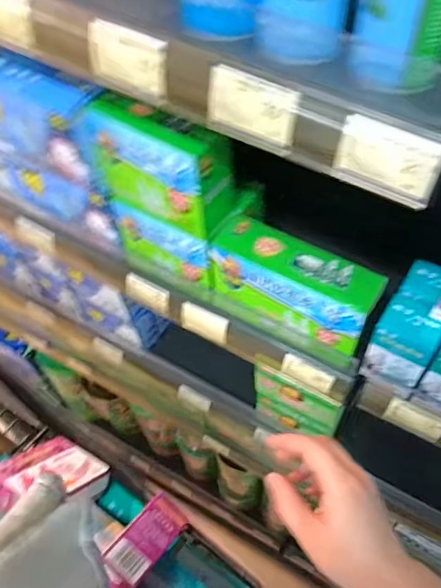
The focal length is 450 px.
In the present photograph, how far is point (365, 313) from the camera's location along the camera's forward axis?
45.3 centimetres

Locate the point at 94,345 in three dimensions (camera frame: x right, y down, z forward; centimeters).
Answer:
(-24.7, 11.5, 94.5)

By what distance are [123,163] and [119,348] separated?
1.518ft

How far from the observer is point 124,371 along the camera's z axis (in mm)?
977

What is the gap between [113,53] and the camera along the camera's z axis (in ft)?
1.30

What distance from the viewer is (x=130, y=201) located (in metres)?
0.56

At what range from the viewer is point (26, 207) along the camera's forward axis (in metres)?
0.71

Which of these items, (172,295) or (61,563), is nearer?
(61,563)

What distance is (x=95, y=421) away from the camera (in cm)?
148.3

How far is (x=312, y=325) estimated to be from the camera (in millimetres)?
502

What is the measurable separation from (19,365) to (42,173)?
929mm

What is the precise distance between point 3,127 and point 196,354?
1.537 ft

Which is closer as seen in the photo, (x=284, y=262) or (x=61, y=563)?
(x=61, y=563)

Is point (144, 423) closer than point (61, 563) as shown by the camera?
No

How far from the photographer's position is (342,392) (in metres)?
0.53

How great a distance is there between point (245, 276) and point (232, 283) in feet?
0.09

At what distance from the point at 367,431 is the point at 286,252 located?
4.442 ft

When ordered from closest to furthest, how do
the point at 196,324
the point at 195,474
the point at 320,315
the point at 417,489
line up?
1. the point at 320,315
2. the point at 196,324
3. the point at 195,474
4. the point at 417,489

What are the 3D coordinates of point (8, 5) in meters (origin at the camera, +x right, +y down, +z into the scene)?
(-0.168, -0.228, 0.447)

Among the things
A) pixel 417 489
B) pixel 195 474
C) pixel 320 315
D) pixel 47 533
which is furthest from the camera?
pixel 417 489

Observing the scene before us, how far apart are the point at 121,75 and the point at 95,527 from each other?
20.57 inches

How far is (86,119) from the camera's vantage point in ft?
1.66

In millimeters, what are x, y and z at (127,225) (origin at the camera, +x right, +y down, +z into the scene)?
(-107, -75, 590)
